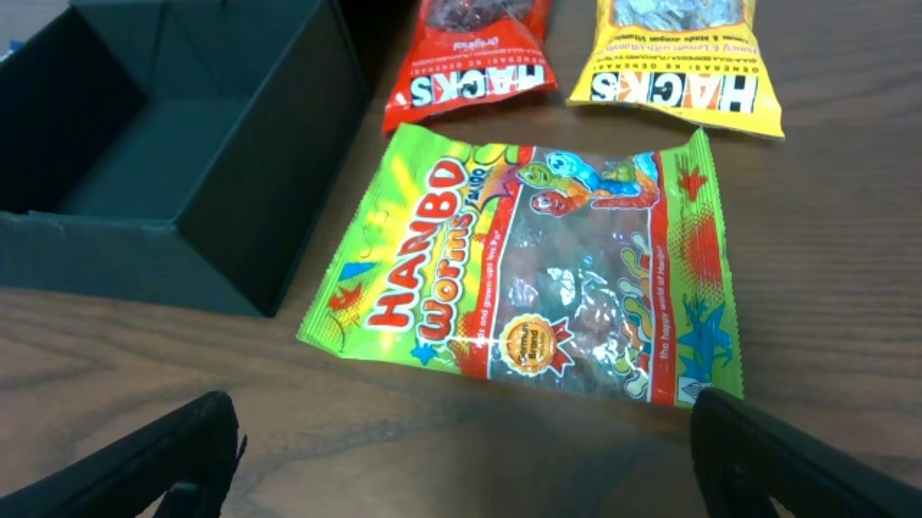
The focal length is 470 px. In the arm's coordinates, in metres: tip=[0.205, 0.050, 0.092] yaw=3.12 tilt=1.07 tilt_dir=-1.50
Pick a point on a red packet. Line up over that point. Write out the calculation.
Red packet: at (476, 62)
Where the gripper would land: (500, 506)
Error right in the image ≈ -0.001 m
Error up in the image ≈ 0.250 m
Image right, in the arm's axes = (cos(yaw), sin(yaw)) = (cos(3.12), sin(3.12)) = (-1.000, 0.022)
Image up, in the arm's axes = (-sin(yaw), cos(yaw)) = (-0.022, -1.000)
Move = error right · image right + error up · image up = -0.001 · (-1.000, 0.022) + 0.250 · (-0.022, -1.000) = (-0.004, -0.250) m
Target = tip + move = (0.205, 0.050) + (-0.004, -0.250) = (0.201, -0.200) m
Distance to move = √((-0.004)² + (-0.250)²) = 0.250 m
Lined up before the move (within 0.02 m)? 0.250 ≥ 0.02, so no
